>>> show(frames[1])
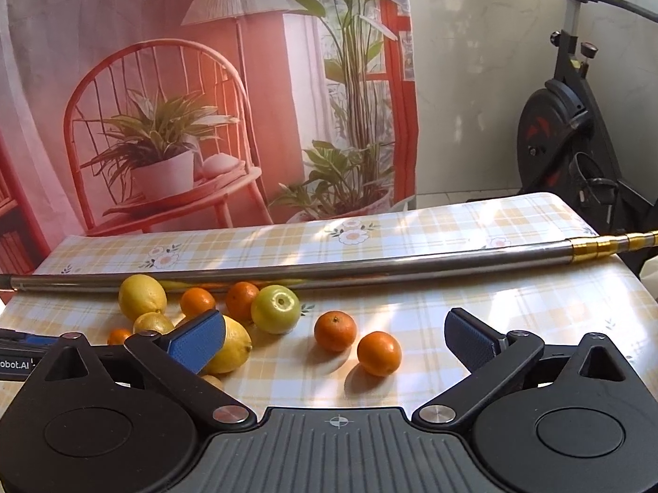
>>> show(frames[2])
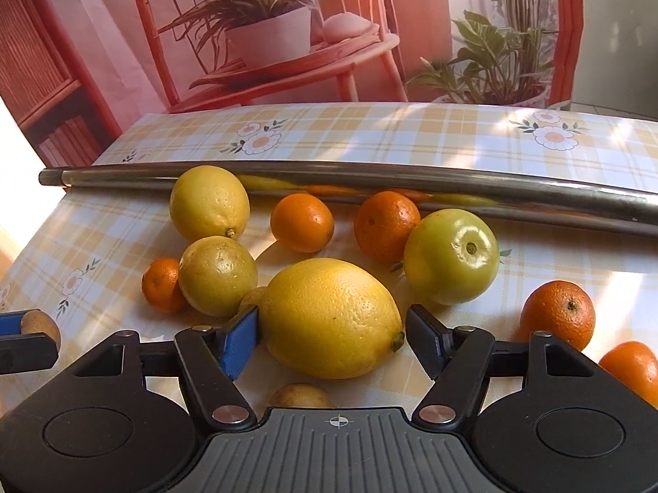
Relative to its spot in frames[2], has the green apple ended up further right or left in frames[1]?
left
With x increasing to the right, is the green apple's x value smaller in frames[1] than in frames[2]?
yes
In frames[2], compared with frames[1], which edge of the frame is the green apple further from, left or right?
left
